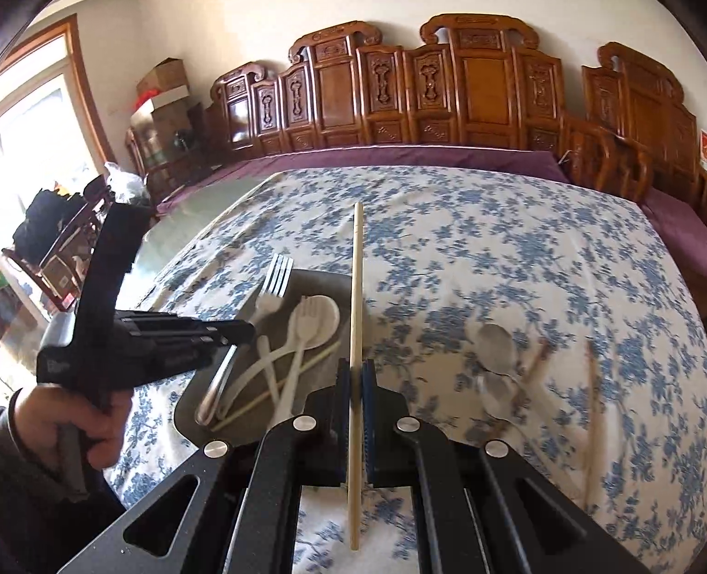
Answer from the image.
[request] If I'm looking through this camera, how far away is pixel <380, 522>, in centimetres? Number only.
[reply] 15.8
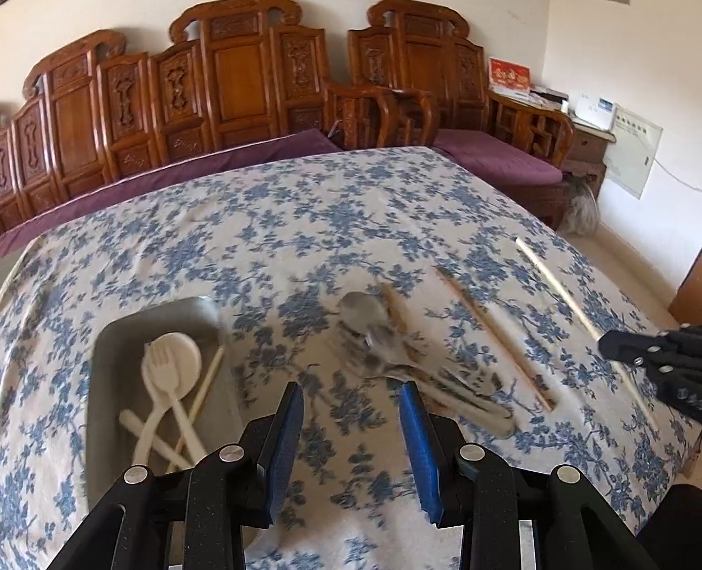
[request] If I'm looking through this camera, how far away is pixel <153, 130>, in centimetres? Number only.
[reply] 100.1
